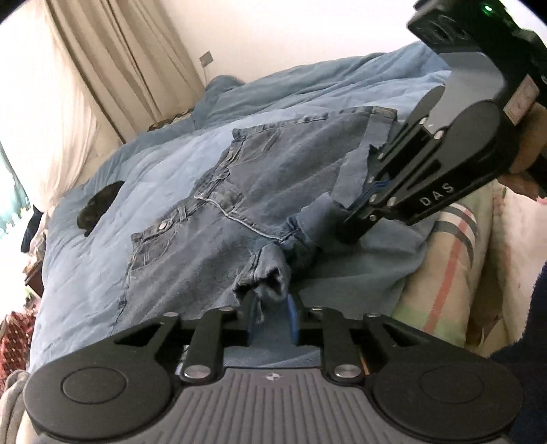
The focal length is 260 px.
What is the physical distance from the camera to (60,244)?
2.870 ft

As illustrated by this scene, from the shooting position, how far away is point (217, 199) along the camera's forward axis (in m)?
0.388

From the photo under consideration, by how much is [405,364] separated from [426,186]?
0.088 metres

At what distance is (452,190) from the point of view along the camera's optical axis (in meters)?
0.103

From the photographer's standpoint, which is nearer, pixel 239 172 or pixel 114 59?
pixel 239 172

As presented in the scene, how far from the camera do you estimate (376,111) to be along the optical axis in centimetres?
31.9

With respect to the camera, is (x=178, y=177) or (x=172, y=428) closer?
(x=172, y=428)

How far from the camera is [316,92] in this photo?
851 mm

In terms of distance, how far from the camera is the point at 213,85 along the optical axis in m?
1.441

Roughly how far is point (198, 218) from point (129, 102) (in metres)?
1.737

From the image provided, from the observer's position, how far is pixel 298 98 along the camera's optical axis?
90.6cm

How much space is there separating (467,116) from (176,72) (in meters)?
2.134

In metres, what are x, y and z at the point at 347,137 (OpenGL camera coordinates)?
(0.102, 0.144, -0.331)

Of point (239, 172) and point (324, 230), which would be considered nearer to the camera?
point (324, 230)

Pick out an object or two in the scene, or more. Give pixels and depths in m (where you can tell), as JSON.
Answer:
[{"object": "striped cloth", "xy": [455, 260], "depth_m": 0.208}, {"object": "blue duvet", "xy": [137, 178]}]

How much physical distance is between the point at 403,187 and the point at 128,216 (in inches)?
27.71

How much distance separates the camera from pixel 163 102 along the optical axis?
1626 millimetres

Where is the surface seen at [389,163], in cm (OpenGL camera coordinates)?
(8.2, 5.5, -16.6)
